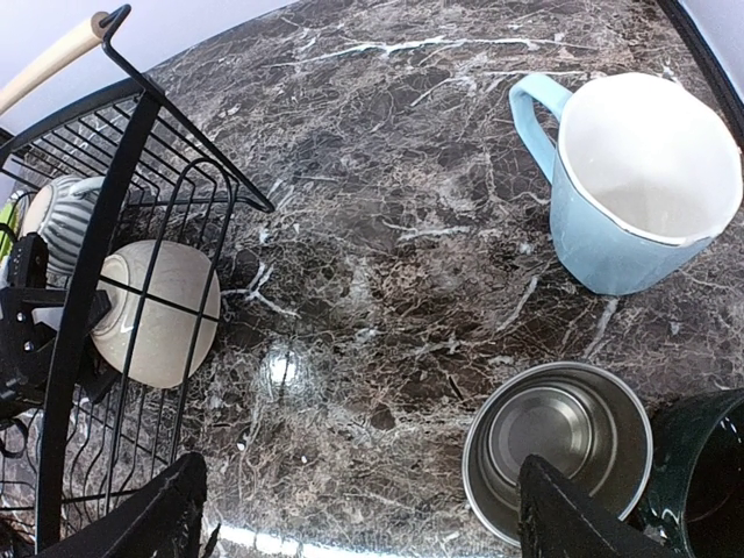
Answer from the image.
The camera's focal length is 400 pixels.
In a left-right mirrored copy of the photo, which side of the light-blue ceramic mug seen at (642, 169) is the grey-striped mug seen at (63, 206) on, right or left? -> right
The light-blue ceramic mug seen at (642, 169) never gets reached by a sideways scan starting at the image centre if the scan goes which way, right or left? -> left
If I widen the canvas only on the side opposite where the grey-striped mug seen at (63, 206) lies relative to the gripper, do I extend the right or left edge? -> right
Should the photographer's focus distance for the grey-striped mug seen at (63, 206) be set farther or nearer compared with that for the light-blue ceramic mug seen at (642, 169)? -> farther
